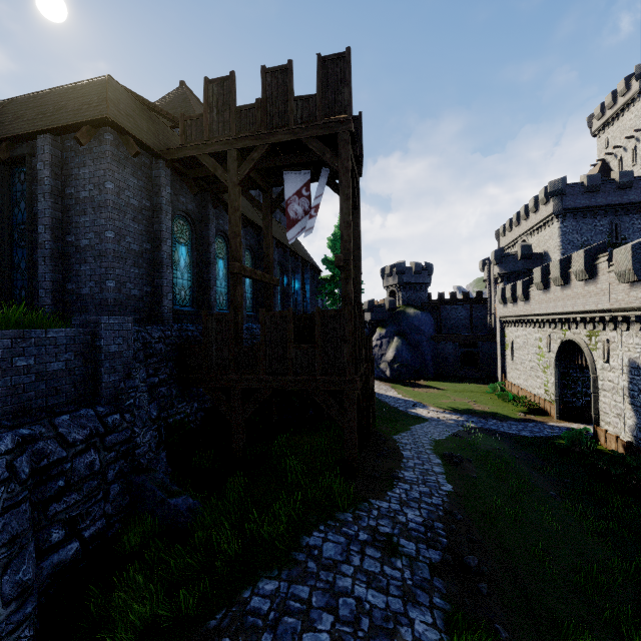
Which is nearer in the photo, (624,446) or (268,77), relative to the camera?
(268,77)

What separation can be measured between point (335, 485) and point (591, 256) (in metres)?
21.3

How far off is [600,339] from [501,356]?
18.4m

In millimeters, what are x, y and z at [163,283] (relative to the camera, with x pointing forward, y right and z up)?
(11336, -5544, 1293)

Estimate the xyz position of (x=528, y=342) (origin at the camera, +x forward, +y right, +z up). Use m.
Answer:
(30.86, 20.01, -2.07)

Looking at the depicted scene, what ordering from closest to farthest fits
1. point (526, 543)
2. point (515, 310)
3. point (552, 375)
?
point (526, 543) → point (552, 375) → point (515, 310)

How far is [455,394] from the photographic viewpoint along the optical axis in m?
34.9

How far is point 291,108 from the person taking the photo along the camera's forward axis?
408 inches

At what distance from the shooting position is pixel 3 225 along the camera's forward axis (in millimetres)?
10508

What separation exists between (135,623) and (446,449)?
1365 centimetres

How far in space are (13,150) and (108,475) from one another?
10531mm

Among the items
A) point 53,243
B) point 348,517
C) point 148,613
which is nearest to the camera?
point 148,613

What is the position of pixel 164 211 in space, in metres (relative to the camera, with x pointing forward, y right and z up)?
(11.45, -5.56, 3.88)

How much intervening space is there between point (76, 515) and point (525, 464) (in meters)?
19.2

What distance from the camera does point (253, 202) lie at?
13.9 meters

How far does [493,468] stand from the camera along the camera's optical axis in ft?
44.9

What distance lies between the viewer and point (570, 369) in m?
25.2

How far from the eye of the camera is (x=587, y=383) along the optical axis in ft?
81.8

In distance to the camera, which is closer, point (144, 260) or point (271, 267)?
point (144, 260)

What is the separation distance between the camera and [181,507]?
7730mm

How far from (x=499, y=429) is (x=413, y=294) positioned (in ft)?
102

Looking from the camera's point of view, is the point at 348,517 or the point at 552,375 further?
the point at 552,375

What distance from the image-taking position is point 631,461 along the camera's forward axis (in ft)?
49.1
